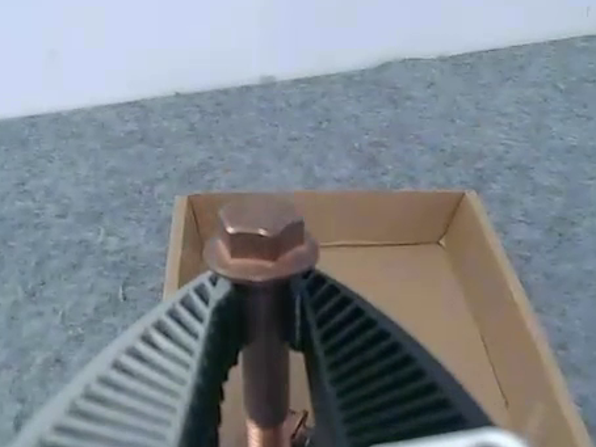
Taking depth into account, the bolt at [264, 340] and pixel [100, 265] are 23.9 cm apart.
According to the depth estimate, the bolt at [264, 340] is 11.6 cm from the camera.
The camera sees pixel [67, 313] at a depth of 30.6 cm.
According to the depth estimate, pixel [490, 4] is 52.8 cm from the camera.
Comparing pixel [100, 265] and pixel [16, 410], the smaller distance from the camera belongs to pixel [16, 410].
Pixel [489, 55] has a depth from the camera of 53.6 cm.
